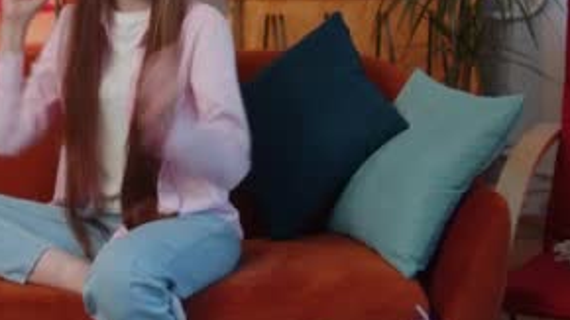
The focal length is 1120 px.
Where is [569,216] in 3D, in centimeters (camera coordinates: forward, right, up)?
(243, 59, -12)

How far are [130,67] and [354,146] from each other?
44 cm

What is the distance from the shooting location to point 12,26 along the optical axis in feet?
6.30

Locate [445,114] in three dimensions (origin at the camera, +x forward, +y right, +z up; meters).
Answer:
(2.04, 0.28, 0.08)

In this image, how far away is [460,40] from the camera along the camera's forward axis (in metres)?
4.17

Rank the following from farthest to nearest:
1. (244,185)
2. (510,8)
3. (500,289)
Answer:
(510,8) → (244,185) → (500,289)

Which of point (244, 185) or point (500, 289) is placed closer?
point (500, 289)

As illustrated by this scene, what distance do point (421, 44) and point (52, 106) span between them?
2.54 meters

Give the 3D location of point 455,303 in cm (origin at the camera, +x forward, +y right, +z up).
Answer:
(182, 27, -23)

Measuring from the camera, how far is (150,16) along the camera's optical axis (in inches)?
77.9

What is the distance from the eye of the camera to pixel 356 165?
82.7 inches

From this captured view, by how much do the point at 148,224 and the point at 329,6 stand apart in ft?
8.89

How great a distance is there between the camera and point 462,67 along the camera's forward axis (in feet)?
14.0

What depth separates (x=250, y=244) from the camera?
2110 mm

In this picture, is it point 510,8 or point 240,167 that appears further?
point 510,8

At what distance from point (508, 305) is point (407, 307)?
0.81ft

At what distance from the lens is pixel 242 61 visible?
235 centimetres

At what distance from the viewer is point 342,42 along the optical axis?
7.27 ft

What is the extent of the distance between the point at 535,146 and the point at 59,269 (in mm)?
983

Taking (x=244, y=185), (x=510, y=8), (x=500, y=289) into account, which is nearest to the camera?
(x=500, y=289)

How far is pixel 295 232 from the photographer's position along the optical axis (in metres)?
2.13

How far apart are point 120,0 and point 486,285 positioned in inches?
32.0

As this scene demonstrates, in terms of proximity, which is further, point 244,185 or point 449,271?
point 244,185
